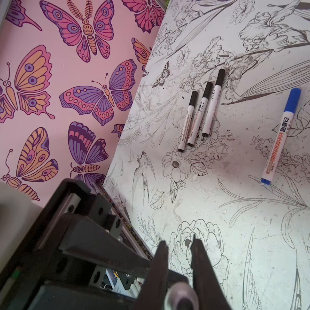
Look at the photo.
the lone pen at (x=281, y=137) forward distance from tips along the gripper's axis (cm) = 16.5
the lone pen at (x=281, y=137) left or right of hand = right
